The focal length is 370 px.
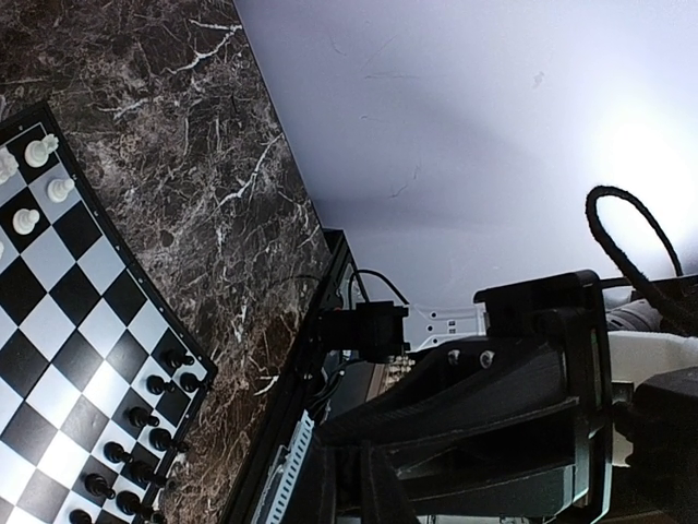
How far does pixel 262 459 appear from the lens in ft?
1.34

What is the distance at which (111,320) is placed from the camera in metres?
0.24

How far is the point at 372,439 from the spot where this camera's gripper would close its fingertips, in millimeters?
11

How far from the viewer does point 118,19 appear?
253mm

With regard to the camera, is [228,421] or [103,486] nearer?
[103,486]

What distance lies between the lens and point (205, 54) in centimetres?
37.4

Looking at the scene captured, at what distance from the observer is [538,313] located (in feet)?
0.38

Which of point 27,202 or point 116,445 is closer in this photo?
point 27,202

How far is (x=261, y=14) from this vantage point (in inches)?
18.40

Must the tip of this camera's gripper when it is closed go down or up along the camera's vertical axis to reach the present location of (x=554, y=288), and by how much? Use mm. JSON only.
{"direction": "up", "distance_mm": 45}

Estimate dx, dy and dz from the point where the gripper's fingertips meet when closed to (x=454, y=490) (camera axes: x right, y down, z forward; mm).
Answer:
(32, 14, 3)

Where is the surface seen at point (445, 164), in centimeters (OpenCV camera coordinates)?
(17.7, -16.5, 59.4)

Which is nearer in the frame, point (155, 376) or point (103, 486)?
point (103, 486)

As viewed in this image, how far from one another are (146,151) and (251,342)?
0.24 metres

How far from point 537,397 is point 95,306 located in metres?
0.27

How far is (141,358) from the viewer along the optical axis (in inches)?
10.20

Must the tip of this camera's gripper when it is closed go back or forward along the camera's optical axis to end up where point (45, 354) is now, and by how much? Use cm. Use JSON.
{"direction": "forward", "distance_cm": 9.0}

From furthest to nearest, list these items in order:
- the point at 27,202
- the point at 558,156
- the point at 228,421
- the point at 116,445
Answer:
the point at 558,156 > the point at 228,421 > the point at 116,445 > the point at 27,202

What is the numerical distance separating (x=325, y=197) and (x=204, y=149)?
33.5cm

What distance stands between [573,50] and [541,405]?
555 mm

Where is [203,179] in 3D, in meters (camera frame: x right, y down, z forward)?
(-0.143, -0.088, 0.371)

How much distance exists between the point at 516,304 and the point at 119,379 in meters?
0.26

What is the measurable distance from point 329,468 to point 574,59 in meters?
0.60

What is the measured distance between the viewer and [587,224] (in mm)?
604

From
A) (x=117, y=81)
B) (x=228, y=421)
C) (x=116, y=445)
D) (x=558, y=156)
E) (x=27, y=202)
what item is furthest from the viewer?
(x=558, y=156)

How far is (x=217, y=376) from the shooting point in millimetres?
364

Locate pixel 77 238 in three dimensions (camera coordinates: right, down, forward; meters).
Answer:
(-0.181, -0.017, 0.216)
